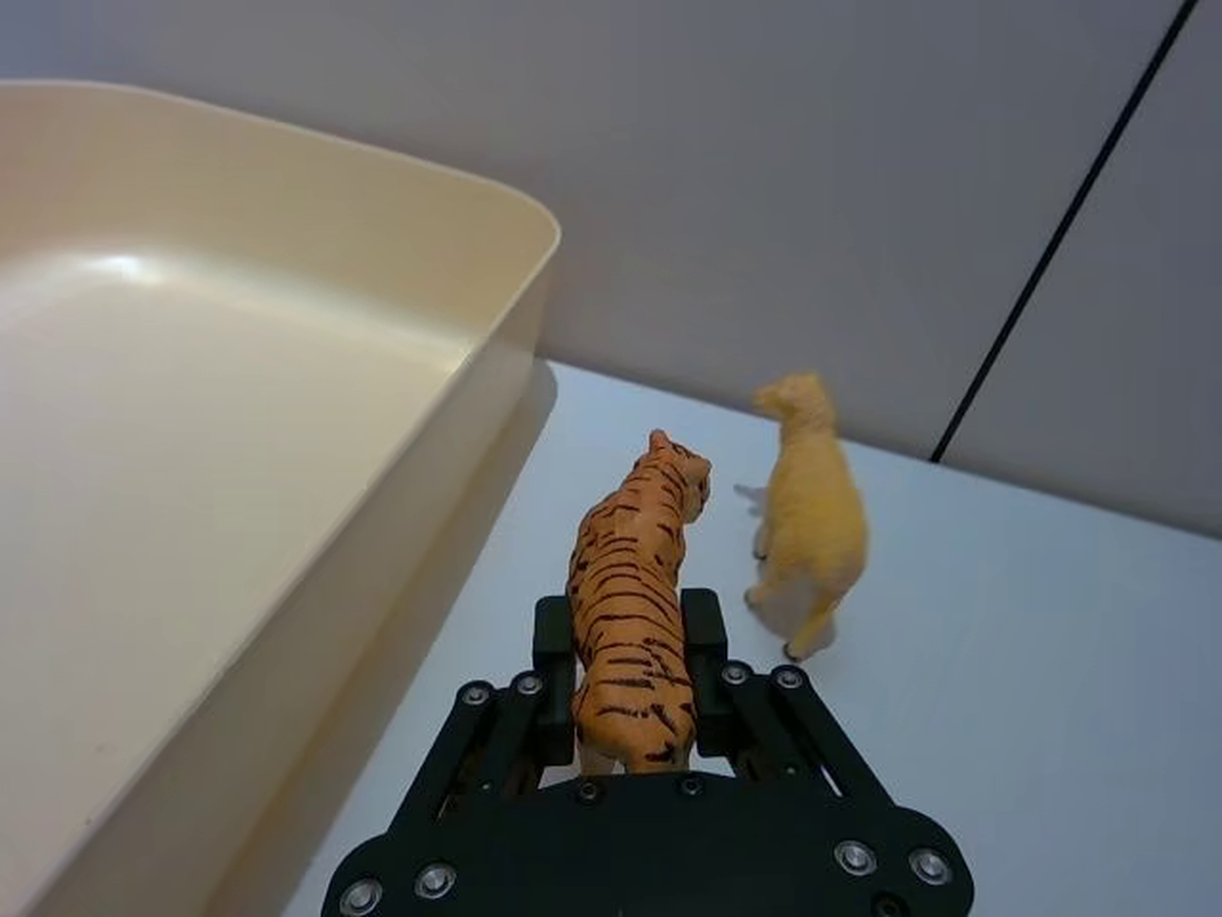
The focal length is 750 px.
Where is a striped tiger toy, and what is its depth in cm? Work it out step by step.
Position in the image: (631, 623)
Endpoints: (567, 599), (677, 606)
Size in the image = sqrt((677 - 567)**2 + (606 - 599)**2) = 110 px
True size ~ 2.4 cm
Depth = focal length * true size / size in the image = 750 * 2.4 / 110 = 16.4 cm
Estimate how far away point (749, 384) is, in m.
0.379
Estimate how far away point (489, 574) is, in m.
0.267
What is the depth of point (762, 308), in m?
0.357
